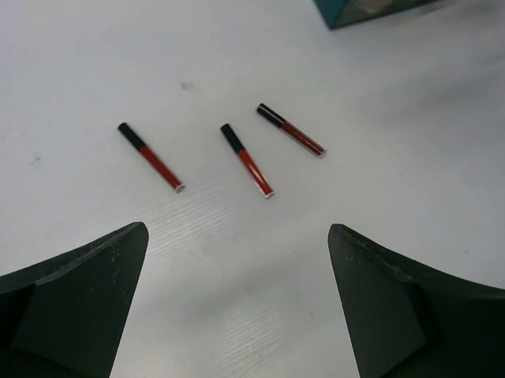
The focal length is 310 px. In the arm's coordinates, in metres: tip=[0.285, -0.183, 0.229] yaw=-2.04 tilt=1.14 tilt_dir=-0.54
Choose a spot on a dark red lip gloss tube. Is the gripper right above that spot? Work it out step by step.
Dark red lip gloss tube: at (125, 129)
Going straight down, the gripper lands at: (214, 254)
Offset right in the image ≈ -0.109 m
Offset up in the image ≈ 0.140 m
Image right, in the arm's axes = (cos(yaw), sin(yaw)) = (cos(-2.04), sin(-2.04)) = (-0.452, -0.892)
Image up, in the arm's axes = (-sin(yaw), cos(yaw)) = (0.892, -0.452)
Move = offset right × image right + offset up × image up = -0.109 × (-0.452, -0.892) + 0.140 × (0.892, -0.452) = (0.174, 0.034) m
Target = tip + move = (0.285, -0.183) + (0.174, 0.034) = (0.459, -0.149) m
Length of the move = √(0.174² + 0.034²) = 0.177 m
Lined up (within 0.02 m)? 0.177 ≥ 0.02, so no
